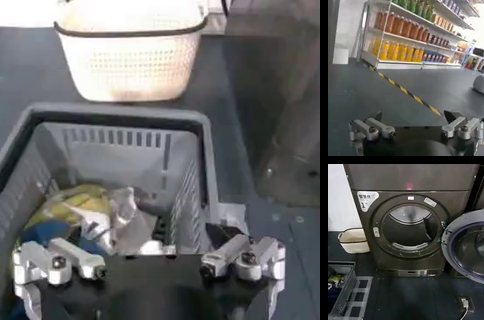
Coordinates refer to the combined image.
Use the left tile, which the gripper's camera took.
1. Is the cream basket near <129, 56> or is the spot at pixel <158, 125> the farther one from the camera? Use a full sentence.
Measured from the camera, the farther of the cream basket near <129, 56> and the spot at pixel <158, 125> is the cream basket near <129, 56>.
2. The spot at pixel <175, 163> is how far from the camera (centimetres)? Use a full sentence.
In this image, the depth of the spot at pixel <175, 163> is roughly 51.9 cm.
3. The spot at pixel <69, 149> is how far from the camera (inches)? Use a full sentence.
The distance from the camera to the spot at pixel <69, 149> is 20.7 in.
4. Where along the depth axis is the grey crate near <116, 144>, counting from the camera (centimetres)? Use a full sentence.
The grey crate near <116, 144> is at a depth of 50.8 cm.
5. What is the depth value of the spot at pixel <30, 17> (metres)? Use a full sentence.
The spot at pixel <30, 17> appears at a camera distance of 1.326 m.
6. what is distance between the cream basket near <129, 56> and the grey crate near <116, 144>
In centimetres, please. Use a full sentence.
Going straight from the cream basket near <129, 56> to the grey crate near <116, 144> covers 36.6 cm.
